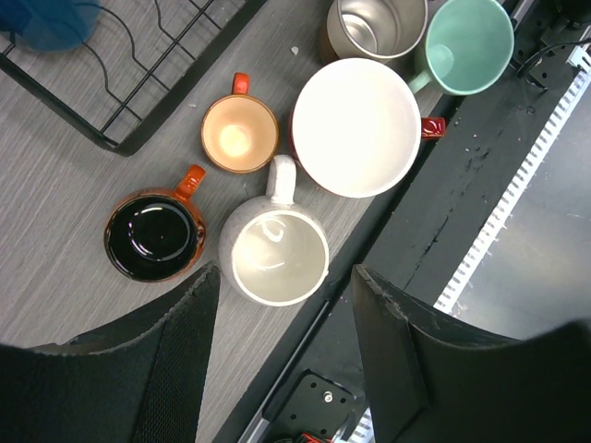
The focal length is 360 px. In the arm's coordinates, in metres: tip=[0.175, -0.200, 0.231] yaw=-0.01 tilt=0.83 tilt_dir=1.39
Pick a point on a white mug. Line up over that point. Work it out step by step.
White mug: pixel (273, 245)
Going straight down, the gripper lands at: (250, 228)
Gap right in the image ≈ 0.024 m
Gap up in the image ≈ -0.018 m
Image right, in the arm's axes = (cos(yaw), sin(yaw)) = (cos(-0.01), sin(-0.01)) = (1.000, -0.010)
Image up, in the arm's axes = (-sin(yaw), cos(yaw)) = (0.010, 1.000)
Move = gap right × image right + gap up × image up = 0.024 × (1.000, -0.010) + (-0.018) × (0.010, 1.000) = (0.024, -0.018) m
Target = tip + move = (0.175, -0.200) + (0.024, -0.018) = (0.199, -0.218) m
Distance to move = √(0.024² + (-0.018)²) = 0.030 m
Lined up to begin with (within 0.02 m)? 0.030 ≥ 0.02, so no
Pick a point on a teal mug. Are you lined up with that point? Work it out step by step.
Teal mug: pixel (464, 54)
Going straight down, the gripper lands at: (250, 228)
Gap right in the image ≈ 0.223 m
Gap up in the image ≈ 0.179 m
Image right, in the arm's axes = (cos(yaw), sin(yaw)) = (cos(-0.01), sin(-0.01)) = (1.000, -0.010)
Image up, in the arm's axes = (-sin(yaw), cos(yaw)) = (0.010, 1.000)
Move = gap right × image right + gap up × image up = 0.223 × (1.000, -0.010) + 0.179 × (0.010, 1.000) = (0.225, 0.177) m
Target = tip + move = (0.175, -0.200) + (0.225, 0.177) = (0.400, -0.023) m
Distance to move = √(0.225² + 0.177²) = 0.286 m
Lined up (within 0.02 m)? 0.286 ≥ 0.02, so no
